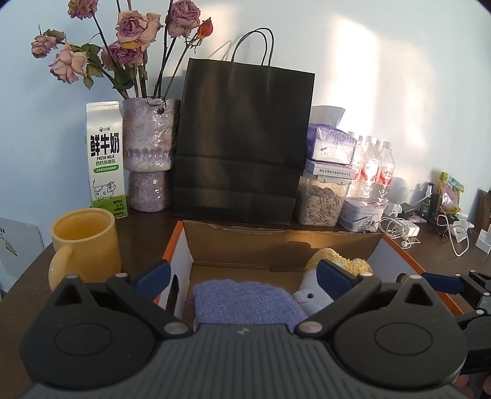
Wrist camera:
1. I want a half-size crop that includes the yellow mug. Which half do I discard, left or right?
right
2. Which half of a non-mirrored copy of this photo contains the milk carton near x=104, y=121, left or right?
left
